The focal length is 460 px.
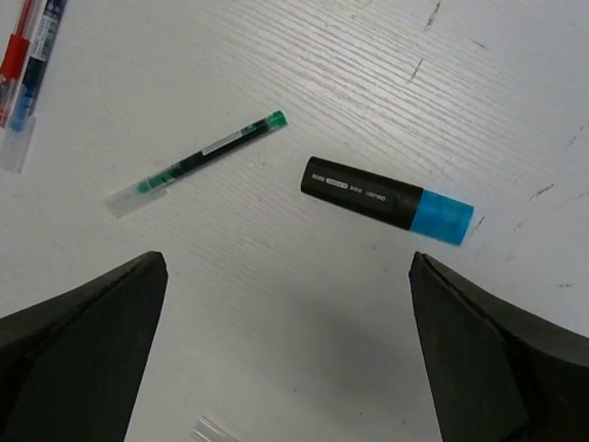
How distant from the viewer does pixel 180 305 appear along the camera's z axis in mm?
332

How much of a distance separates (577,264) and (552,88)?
108 mm

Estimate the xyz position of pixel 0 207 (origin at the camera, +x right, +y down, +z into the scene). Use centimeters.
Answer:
(-22.2, -1.0, 35.2)

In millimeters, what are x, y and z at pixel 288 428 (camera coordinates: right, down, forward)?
(-4, 145, 326)

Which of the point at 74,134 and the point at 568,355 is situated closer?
the point at 568,355

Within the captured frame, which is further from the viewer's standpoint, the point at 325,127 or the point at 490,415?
the point at 325,127

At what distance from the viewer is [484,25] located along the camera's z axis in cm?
27.1

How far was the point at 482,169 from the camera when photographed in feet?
0.923

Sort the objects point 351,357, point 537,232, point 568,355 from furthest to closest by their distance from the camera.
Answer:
point 351,357 > point 537,232 > point 568,355

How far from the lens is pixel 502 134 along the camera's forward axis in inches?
10.89

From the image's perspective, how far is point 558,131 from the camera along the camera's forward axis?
270mm

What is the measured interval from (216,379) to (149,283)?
0.218m

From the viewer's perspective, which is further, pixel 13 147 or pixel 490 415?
pixel 13 147

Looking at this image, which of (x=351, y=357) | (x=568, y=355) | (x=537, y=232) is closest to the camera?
(x=568, y=355)

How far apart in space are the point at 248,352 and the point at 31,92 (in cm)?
24.1

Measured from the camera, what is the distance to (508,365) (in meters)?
0.079

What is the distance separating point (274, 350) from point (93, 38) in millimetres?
250

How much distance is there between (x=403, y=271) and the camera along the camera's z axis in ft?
0.977

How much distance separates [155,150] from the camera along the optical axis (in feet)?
1.056

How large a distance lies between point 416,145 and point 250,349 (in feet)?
0.581

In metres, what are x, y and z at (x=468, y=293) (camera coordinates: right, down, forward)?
(0.041, 0.017, 0.108)

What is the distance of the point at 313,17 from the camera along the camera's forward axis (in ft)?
0.953

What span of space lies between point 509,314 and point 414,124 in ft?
0.689
